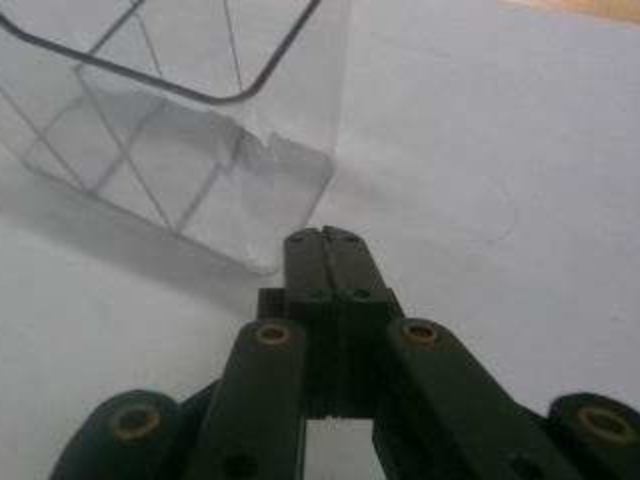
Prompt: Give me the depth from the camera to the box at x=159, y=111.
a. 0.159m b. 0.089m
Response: b. 0.089m

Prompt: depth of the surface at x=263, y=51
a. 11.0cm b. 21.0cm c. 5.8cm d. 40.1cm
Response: b. 21.0cm

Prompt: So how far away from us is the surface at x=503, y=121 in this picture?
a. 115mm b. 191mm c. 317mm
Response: b. 191mm

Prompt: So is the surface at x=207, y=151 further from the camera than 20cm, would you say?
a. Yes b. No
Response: b. No

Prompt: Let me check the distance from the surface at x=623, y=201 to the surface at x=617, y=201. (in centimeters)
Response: 0.2cm

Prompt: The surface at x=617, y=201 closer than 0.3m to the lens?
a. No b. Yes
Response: b. Yes

